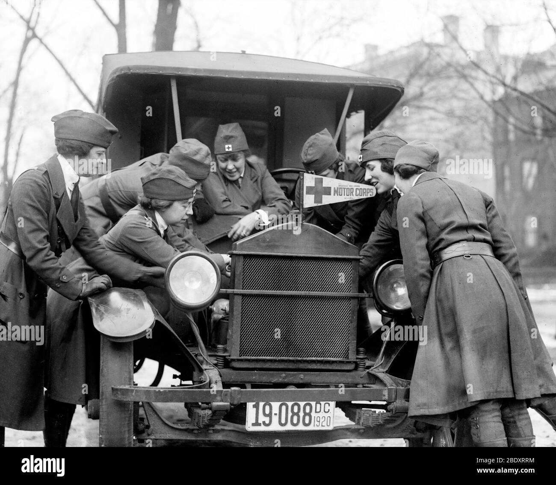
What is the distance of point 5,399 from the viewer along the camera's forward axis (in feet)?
12.2

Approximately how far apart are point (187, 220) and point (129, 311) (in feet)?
4.62

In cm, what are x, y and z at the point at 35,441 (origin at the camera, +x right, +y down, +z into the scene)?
(-188, 154, 552)

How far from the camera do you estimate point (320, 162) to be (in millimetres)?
4695

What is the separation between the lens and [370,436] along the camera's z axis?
3906 mm

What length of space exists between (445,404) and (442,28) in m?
9.99

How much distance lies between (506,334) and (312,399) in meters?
1.03

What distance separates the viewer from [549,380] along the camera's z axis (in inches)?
144

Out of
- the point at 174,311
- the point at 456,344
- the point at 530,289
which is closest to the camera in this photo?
the point at 456,344

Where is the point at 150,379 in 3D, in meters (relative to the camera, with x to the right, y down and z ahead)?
(-1.49, 1.60, 8.33)

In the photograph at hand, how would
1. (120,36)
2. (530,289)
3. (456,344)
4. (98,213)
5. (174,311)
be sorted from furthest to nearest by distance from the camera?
(530,289) > (120,36) > (98,213) > (174,311) > (456,344)

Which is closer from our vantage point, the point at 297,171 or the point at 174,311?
the point at 174,311

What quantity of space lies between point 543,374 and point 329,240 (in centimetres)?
132

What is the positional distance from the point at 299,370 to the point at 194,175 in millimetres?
1474

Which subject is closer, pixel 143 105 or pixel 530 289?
pixel 143 105

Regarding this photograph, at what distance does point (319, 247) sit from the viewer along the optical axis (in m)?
3.97

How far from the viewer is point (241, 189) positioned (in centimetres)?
517

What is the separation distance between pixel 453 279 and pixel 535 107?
5469mm

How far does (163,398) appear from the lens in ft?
11.1

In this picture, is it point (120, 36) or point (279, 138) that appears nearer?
point (279, 138)

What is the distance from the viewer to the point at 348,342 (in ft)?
13.2

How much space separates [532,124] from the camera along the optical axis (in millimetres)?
9602
